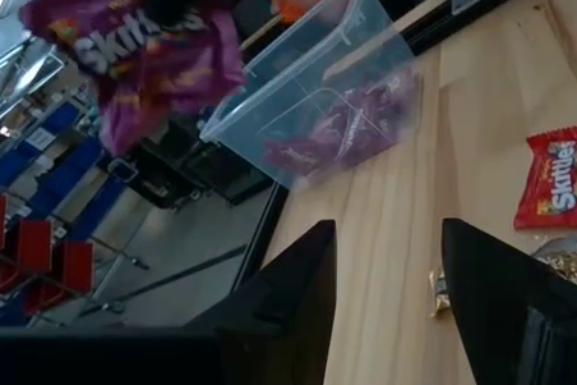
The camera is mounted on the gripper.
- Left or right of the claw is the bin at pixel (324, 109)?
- Left.
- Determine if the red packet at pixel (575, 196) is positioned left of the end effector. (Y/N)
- N.
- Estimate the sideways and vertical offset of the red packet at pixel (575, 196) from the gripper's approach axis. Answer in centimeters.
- 13.8 cm right, 5.4 cm down.
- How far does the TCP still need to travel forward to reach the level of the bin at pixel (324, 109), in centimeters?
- 35.9 cm.
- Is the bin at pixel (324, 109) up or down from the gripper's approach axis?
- Down.
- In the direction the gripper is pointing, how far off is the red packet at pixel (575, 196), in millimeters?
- 147 mm.
